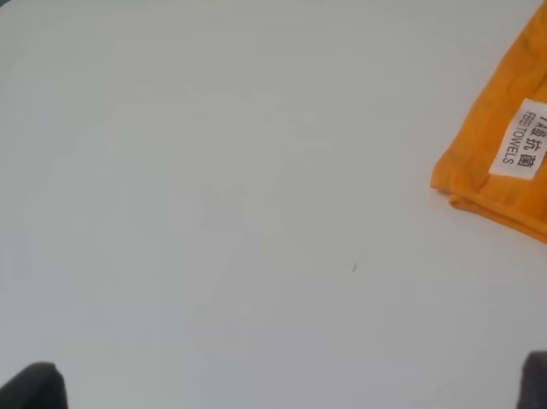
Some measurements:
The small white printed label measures 3.1 centimetres across.
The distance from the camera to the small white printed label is 50.7 centimetres.
